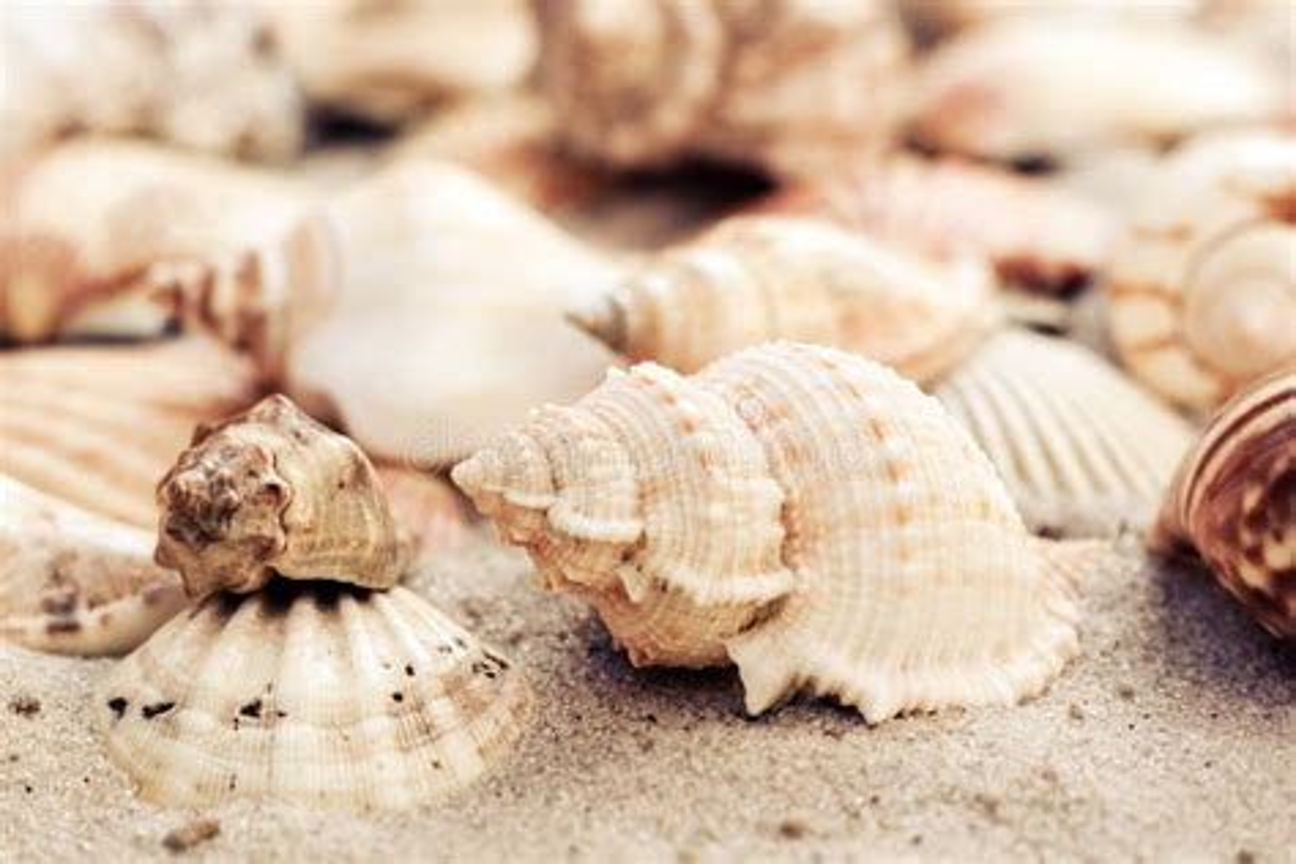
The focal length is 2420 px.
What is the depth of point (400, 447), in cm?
25.2
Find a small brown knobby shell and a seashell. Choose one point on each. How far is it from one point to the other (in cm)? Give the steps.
Small brown knobby shell: pixel (277, 507), depth ≈ 19.8 cm
Seashell: pixel (788, 534), depth ≈ 20.3 cm
Offset across the image ≈ 4.2 cm
Depth offset = 20.3 - 19.8 = 0.5 cm
Total distance = √(offset across the image² + depth offset²) = √(4.2² + 0.5²) = 4.2 cm
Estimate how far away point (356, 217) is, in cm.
26.4
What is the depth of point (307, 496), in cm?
20.1
